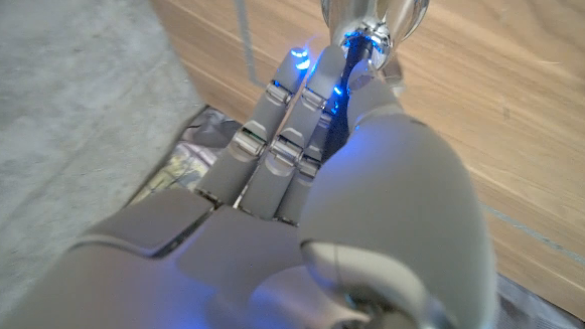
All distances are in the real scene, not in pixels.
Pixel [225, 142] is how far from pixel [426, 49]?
Approximately 22.6 inches
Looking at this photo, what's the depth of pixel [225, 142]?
Approximately 27.3 inches
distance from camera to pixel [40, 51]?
Approximately 14.1 inches
